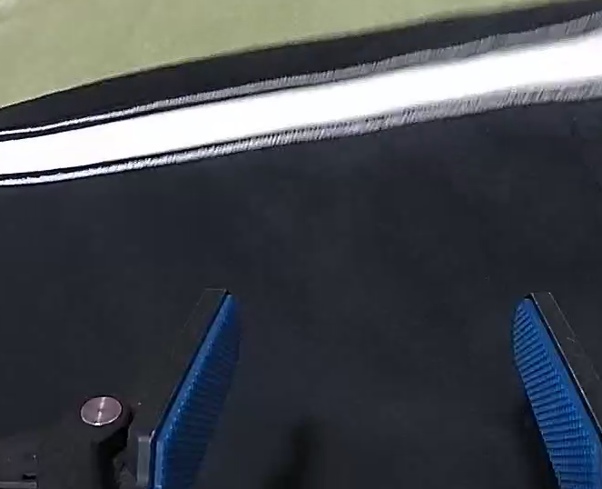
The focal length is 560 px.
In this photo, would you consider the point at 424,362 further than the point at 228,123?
No

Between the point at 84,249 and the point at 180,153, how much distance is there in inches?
2.65

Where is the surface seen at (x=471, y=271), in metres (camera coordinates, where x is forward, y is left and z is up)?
(0.198, -0.062, -0.011)

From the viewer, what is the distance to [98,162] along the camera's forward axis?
0.944ft

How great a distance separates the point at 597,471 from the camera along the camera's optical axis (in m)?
0.066

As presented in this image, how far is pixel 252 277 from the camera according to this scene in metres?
0.225

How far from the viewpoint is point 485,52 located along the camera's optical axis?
0.821ft

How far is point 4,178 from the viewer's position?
306 millimetres

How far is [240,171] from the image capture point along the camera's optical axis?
0.836 feet

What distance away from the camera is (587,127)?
0.695 feet

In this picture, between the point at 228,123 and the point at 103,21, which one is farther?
the point at 103,21

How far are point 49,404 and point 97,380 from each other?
0.087 feet

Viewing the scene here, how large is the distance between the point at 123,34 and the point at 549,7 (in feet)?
1.018

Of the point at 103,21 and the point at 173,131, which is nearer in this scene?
the point at 173,131

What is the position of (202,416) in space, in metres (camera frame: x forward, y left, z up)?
(0.095, 0.018, -0.031)

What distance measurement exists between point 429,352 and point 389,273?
3.6cm

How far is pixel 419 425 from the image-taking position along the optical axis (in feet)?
0.566

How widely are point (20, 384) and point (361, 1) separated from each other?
29.9 centimetres

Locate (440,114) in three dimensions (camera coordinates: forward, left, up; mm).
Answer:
(240, -62, 57)

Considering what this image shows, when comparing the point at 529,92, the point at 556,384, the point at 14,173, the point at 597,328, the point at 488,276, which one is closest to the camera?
the point at 556,384

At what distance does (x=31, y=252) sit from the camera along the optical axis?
0.264 metres

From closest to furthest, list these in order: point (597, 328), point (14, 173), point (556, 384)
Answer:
1. point (556, 384)
2. point (597, 328)
3. point (14, 173)

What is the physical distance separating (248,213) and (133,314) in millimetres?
66
